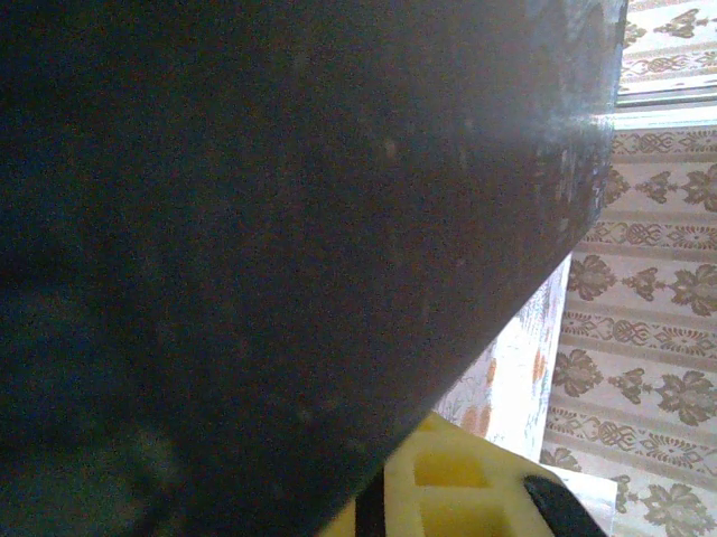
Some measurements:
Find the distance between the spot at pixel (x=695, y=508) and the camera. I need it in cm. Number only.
52.2
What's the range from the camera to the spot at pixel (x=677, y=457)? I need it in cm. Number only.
54.1
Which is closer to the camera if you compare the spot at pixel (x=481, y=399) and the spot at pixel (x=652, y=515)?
spot at pixel (x=481, y=399)
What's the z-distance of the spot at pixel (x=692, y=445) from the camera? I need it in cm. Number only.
53.6
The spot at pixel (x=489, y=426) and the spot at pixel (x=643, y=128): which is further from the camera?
spot at pixel (x=643, y=128)
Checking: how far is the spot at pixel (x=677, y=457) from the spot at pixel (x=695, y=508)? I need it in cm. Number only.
5.7
